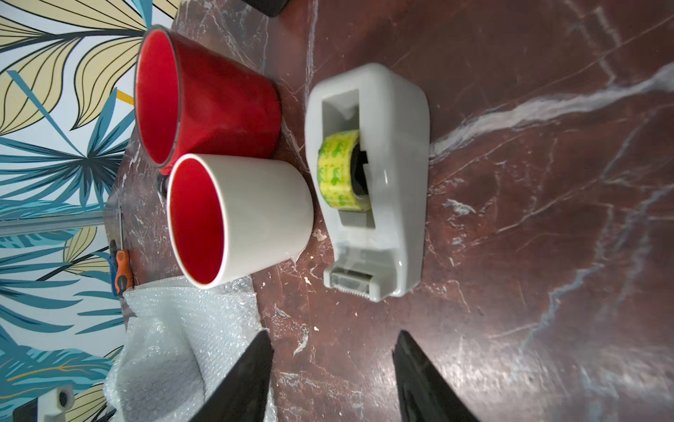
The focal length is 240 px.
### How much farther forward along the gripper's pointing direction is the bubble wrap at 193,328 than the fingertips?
17.0 cm

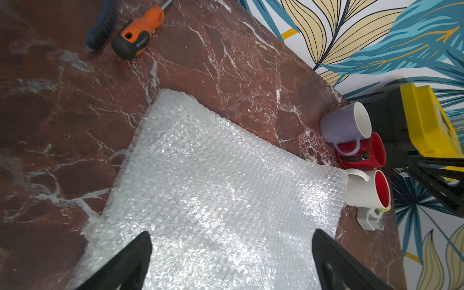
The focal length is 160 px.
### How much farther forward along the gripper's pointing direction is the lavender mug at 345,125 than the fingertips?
30.5 cm

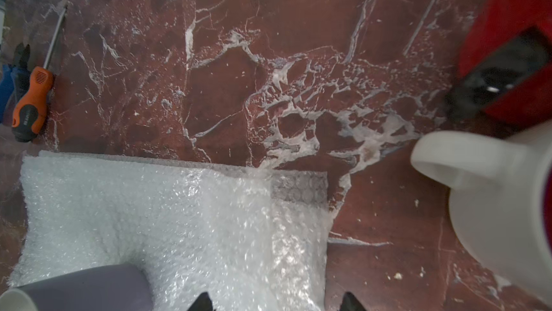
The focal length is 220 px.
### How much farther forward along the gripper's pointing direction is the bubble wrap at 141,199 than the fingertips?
13.8 cm

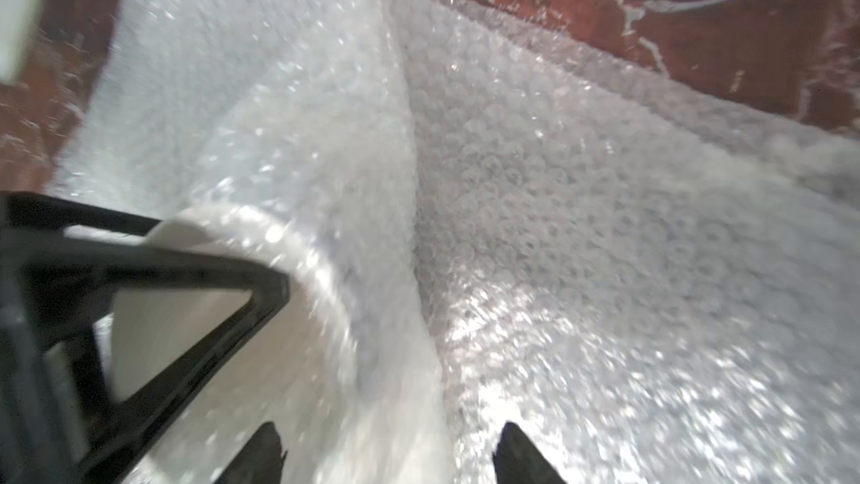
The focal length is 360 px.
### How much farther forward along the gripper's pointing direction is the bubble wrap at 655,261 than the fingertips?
6.9 cm

